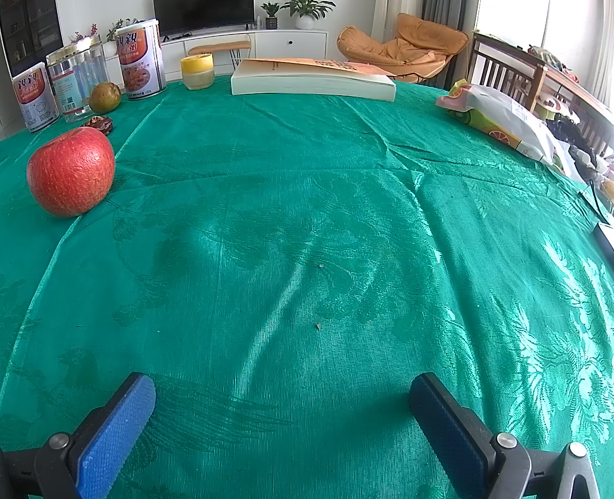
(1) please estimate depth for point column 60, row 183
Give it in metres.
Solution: 0.140 m.
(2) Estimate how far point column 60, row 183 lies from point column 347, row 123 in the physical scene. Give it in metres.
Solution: 0.249 m.
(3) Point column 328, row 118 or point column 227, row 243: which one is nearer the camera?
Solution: Point column 227, row 243.
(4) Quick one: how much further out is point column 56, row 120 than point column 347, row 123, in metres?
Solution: 0.074 m.
